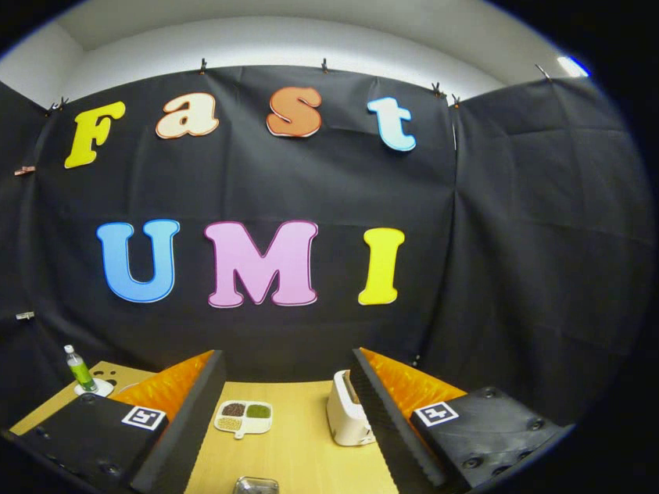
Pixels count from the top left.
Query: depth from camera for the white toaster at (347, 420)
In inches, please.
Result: 16.3 inches.
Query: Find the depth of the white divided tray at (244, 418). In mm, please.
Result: 532 millimetres.
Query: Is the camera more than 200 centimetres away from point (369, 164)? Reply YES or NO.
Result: NO.
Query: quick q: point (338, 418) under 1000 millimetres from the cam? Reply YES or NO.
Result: YES.
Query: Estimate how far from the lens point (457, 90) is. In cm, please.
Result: 97.0 centimetres.
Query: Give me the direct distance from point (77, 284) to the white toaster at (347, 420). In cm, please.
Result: 108.8 centimetres.
